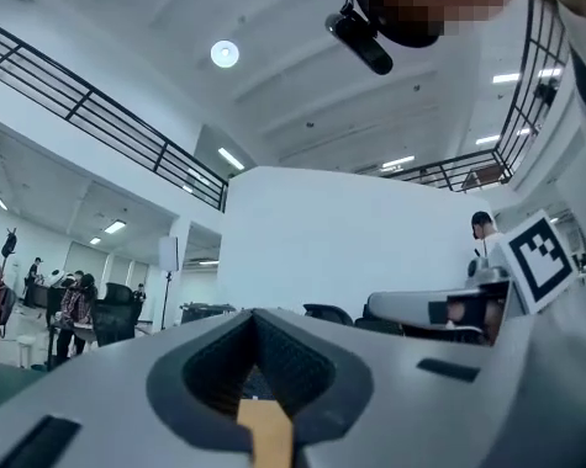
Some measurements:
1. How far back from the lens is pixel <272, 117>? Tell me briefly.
Roughly 530 cm from the viewpoint.
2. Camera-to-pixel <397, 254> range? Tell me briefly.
It's 225 cm away.
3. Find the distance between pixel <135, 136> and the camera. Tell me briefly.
206 cm from the camera.
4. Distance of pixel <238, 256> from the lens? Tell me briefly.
Pixel <238, 256> sits about 317 cm away.
